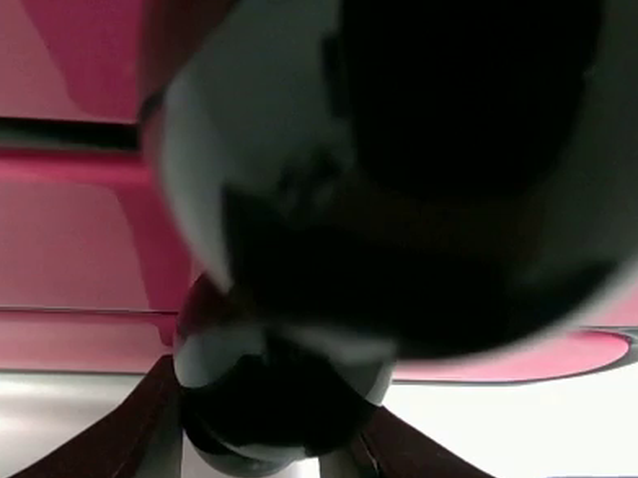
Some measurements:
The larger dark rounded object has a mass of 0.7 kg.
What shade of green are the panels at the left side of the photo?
The panels aren't green; they are pinkish red.
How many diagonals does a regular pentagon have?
Five diagonals
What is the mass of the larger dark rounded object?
The larger dark rounded object has a mass of 0.7 kg.
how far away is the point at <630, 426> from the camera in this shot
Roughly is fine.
approximately 8 in
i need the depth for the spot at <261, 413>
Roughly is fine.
approximately 4 in
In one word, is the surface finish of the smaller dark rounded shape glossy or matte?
Glossy
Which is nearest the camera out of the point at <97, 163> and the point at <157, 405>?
the point at <97, 163>
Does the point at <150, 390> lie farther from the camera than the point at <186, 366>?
yes
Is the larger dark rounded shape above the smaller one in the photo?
Yes, the larger dark rounded shape is above the smaller one.
